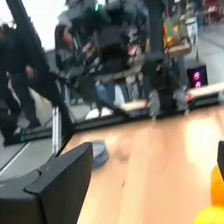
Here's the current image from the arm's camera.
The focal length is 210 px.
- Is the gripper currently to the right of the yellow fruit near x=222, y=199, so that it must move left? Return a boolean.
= False
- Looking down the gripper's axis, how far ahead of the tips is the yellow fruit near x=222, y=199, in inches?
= 5.4
